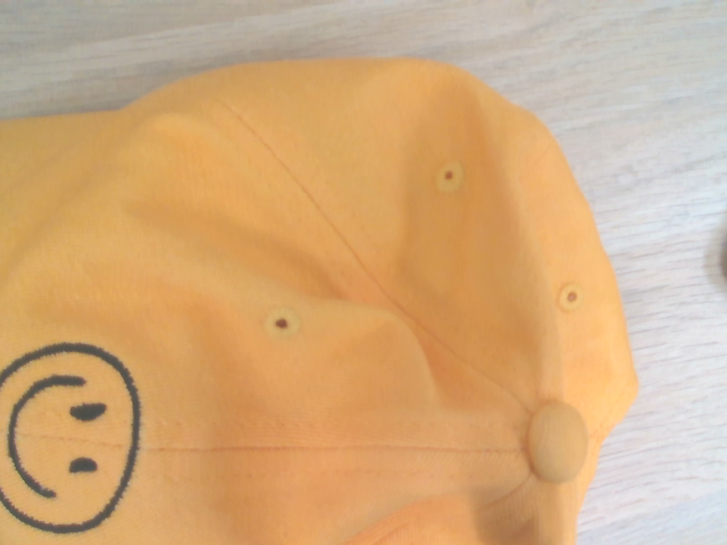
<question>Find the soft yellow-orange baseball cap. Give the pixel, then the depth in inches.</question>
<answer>(308,318), 5.9 inches</answer>
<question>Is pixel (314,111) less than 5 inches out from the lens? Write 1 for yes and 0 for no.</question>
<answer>0</answer>
